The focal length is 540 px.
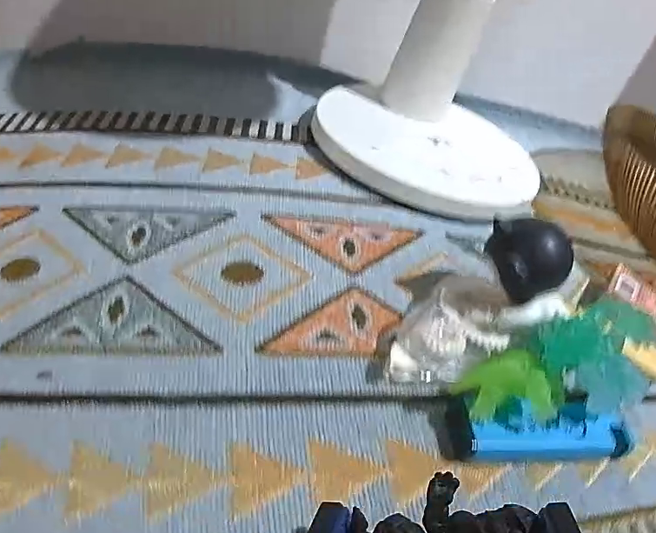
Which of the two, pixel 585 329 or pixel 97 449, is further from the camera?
pixel 585 329

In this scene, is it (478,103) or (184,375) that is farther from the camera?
(478,103)

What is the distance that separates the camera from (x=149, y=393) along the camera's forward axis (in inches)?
6.76

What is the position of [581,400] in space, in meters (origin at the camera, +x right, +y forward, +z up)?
(0.094, 0.178, -0.048)

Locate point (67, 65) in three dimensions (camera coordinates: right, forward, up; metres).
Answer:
(-0.201, 0.351, 0.158)

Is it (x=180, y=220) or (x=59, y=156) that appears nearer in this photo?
(x=180, y=220)

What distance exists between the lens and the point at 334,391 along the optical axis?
0.621ft

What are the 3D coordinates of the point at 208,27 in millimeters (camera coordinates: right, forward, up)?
(-97, 376, 185)

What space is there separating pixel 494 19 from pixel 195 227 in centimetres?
30.0

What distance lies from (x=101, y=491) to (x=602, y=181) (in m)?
0.442

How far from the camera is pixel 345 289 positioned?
0.234m

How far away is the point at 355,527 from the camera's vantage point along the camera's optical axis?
11.0 centimetres

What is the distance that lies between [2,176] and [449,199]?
9.70 inches

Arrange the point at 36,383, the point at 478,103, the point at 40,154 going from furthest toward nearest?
the point at 478,103
the point at 40,154
the point at 36,383

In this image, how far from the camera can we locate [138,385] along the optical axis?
173 millimetres

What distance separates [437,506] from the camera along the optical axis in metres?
0.123

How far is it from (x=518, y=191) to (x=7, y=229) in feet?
0.939

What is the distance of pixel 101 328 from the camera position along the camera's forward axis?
188mm

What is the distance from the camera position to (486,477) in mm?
172

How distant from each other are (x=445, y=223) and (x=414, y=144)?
0.201 ft

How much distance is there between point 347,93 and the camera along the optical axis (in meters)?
0.364

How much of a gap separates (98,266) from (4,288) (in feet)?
0.140

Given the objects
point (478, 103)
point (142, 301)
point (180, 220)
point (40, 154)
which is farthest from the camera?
point (478, 103)
